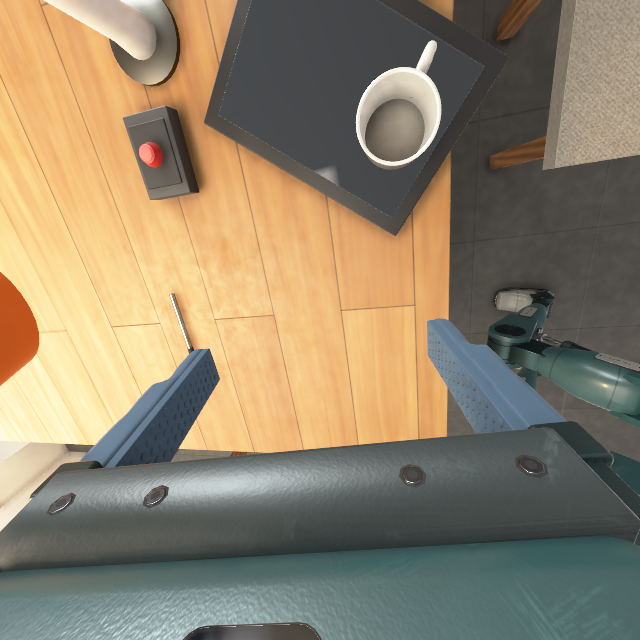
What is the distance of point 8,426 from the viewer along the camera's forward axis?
88.5 centimetres

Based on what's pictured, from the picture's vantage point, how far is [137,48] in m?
0.403

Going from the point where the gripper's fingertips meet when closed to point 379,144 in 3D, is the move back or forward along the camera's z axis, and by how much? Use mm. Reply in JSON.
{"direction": "forward", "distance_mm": 250}

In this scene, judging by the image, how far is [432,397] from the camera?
567mm

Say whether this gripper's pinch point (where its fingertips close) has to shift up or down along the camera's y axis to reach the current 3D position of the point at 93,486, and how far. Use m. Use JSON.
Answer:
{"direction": "down", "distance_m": 0.020}

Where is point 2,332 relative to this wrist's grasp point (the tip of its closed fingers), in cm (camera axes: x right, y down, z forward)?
(-22.1, -0.8, 5.3)

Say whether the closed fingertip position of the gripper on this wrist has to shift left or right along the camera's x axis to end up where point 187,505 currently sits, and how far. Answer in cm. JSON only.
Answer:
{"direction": "left", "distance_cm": 2.4}

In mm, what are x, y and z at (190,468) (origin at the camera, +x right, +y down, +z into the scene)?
(-28, 32, 63)

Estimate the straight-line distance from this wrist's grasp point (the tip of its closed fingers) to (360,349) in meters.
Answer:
0.414

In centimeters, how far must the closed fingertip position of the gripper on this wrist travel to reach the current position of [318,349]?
42.5

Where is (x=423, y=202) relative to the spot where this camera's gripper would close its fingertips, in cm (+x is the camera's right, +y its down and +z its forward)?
(15.7, -19.4, 28.9)

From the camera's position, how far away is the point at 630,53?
0.519m

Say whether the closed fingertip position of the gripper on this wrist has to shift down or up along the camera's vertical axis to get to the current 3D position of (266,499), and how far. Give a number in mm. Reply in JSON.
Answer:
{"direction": "down", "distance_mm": 17}

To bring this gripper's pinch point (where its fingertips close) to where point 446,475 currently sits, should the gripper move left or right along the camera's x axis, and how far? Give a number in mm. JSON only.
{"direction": "right", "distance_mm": 24}

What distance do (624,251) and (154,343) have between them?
5.090 ft

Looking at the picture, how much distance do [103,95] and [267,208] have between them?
0.313 m

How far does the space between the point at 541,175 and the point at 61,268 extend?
143.0cm

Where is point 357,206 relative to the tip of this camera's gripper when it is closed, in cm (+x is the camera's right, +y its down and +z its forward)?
(5.9, -19.0, 29.5)

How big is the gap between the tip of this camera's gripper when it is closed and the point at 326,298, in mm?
382

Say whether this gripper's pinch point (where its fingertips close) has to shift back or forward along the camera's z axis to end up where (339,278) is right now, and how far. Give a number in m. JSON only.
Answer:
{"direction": "forward", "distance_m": 0.359}
